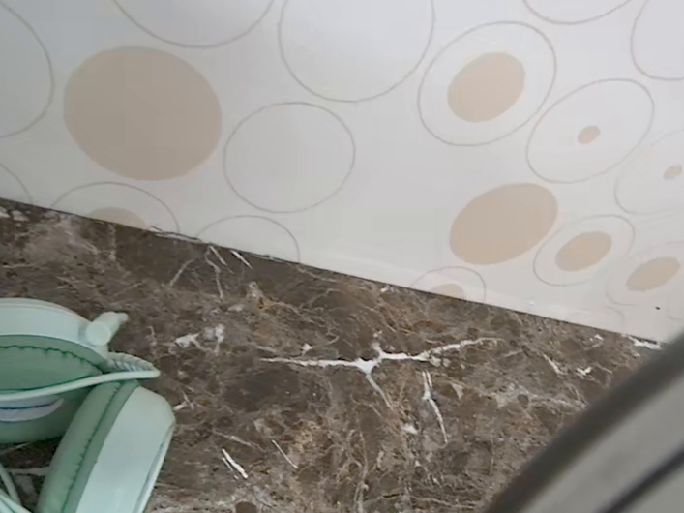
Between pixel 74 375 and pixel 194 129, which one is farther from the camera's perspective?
pixel 194 129

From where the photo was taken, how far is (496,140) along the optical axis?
0.56 m

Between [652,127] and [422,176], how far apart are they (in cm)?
19.7

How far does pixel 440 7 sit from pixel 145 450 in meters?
0.32

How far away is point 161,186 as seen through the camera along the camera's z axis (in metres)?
0.53

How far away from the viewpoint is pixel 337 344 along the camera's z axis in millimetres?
577

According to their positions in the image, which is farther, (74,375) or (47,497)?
(74,375)

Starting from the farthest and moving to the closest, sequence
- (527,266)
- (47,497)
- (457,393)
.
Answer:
(527,266) > (457,393) > (47,497)

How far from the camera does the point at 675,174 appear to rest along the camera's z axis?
2.016 feet

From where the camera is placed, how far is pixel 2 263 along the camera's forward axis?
0.47m

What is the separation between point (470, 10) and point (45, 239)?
1.110 ft

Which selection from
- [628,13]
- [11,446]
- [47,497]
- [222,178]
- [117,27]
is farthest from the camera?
[222,178]

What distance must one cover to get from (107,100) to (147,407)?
21.5 centimetres

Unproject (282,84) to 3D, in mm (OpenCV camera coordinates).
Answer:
(-42, -107, 487)

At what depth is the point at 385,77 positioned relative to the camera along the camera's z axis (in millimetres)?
494

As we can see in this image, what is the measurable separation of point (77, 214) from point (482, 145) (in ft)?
1.08

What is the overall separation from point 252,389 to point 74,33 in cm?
25.2

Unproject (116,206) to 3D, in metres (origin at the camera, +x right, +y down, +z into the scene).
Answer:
(-0.179, -0.032, 0.538)

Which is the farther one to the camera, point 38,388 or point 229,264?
point 229,264

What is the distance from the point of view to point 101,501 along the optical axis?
0.32 metres

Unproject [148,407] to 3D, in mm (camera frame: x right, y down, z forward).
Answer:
(-109, 81, 360)

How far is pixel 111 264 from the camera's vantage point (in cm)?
51.5

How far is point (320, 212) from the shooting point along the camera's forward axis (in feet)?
1.92
